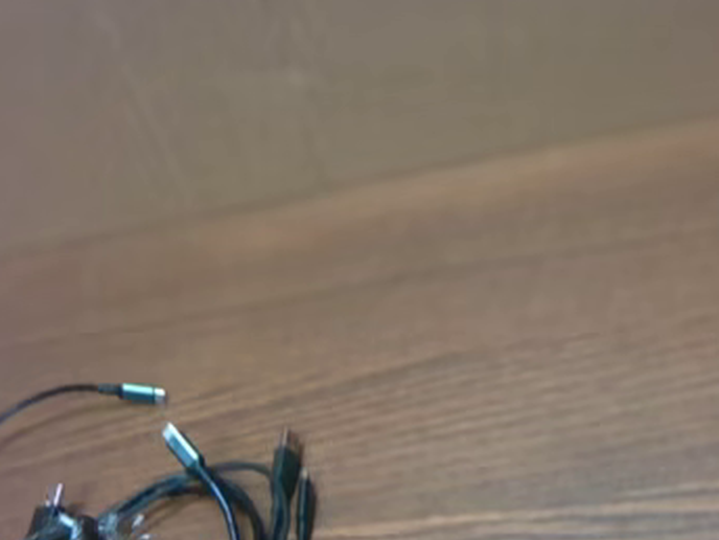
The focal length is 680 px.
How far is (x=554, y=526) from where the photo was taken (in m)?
0.305

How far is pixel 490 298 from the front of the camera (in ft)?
1.501

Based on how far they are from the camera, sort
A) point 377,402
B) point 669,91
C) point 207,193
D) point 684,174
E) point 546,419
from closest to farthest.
point 546,419 < point 377,402 < point 684,174 < point 669,91 < point 207,193

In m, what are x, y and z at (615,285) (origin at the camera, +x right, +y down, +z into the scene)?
(0.168, 0.010, 0.426)

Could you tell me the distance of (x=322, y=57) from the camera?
597mm

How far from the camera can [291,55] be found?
60.0 centimetres

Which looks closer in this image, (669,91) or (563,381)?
(563,381)

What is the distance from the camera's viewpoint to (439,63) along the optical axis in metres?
0.583

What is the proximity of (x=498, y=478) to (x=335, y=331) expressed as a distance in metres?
0.179

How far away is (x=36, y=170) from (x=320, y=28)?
1.043 feet

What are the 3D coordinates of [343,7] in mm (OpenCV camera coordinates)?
(-10, -213, 571)

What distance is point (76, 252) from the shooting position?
0.722 meters

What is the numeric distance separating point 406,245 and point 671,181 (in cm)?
21.4

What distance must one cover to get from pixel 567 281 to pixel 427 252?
0.121 metres

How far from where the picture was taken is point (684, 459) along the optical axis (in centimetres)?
30.9

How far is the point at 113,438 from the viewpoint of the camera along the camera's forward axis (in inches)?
18.28

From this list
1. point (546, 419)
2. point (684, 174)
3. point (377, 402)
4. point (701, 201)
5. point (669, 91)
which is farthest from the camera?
point (669, 91)

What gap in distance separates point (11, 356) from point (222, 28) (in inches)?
12.59

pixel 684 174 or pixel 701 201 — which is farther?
pixel 684 174

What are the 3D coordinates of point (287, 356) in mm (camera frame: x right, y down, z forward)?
(-47, 60, 477)

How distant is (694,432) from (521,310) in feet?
0.473

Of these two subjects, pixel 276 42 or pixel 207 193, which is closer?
pixel 276 42

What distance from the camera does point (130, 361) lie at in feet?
1.746
